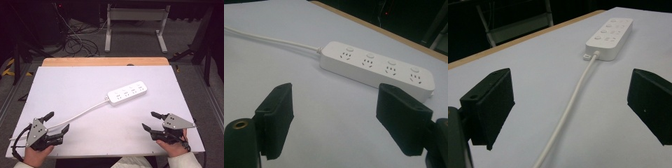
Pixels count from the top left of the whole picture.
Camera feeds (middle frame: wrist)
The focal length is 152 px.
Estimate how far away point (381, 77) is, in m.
0.251
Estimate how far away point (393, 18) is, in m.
1.708
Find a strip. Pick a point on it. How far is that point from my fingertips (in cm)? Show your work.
Where the fingertips would meet: pixel (330, 95), depth ≈ 11.2 cm
Strip: pixel (376, 68), depth ≈ 26.1 cm
Ahead = object depth − fingertip depth = 26.1 − 11.2 = 14.9 cm
Right of the fingertips ≈ 9.3 cm
Down from the fingertips ≈ -3.6 cm
Total distance = √(ahead² + right² + down²) = √(14.9² + 9.3² + (-3.6)²) = 17.9 cm
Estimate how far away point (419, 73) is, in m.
0.262
